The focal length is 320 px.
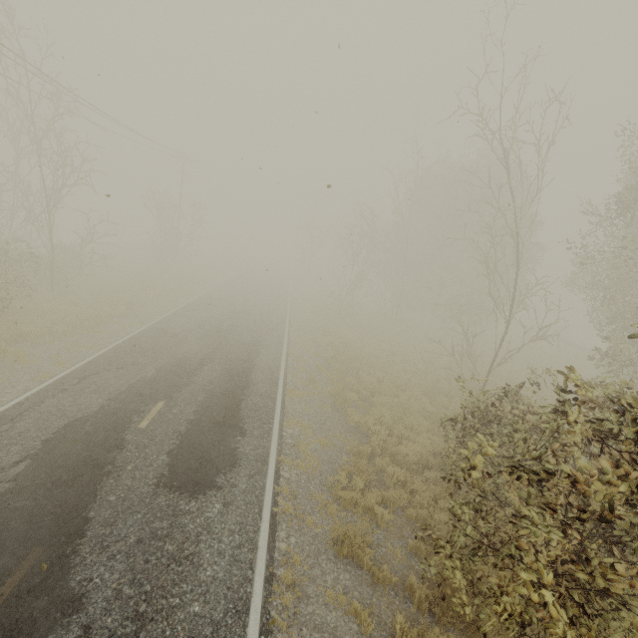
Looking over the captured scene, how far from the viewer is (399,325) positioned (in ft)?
98.3

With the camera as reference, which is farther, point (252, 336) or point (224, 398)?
point (252, 336)

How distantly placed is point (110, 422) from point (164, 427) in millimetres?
1403

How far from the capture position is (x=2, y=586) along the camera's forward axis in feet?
15.3

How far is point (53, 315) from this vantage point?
14.7 meters

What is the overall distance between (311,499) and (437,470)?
4.49m

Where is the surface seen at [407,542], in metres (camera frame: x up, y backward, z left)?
(-4.98, -7.09, -1.96)

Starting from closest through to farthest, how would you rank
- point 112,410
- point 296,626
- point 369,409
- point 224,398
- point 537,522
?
point 537,522, point 296,626, point 112,410, point 224,398, point 369,409

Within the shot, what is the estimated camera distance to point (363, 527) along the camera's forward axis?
7223mm

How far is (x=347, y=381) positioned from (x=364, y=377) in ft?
4.86

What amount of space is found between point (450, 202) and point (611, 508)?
94.5ft

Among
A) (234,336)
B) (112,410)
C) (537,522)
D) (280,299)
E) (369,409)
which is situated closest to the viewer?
(537,522)

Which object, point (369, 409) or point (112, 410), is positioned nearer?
point (112, 410)

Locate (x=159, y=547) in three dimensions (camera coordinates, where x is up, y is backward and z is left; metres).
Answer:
(-4.06, -5.66, 2.84)

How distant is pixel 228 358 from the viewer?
14.3 metres

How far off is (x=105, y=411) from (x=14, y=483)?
2803mm

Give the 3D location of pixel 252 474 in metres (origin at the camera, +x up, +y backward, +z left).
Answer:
(-3.85, -7.91, 1.64)

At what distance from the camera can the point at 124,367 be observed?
11.8 metres

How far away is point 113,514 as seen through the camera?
6.06m

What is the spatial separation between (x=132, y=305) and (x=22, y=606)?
654 inches

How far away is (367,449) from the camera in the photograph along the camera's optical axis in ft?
31.4

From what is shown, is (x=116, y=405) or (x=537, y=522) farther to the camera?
(x=116, y=405)

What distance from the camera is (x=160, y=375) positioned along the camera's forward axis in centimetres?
1162
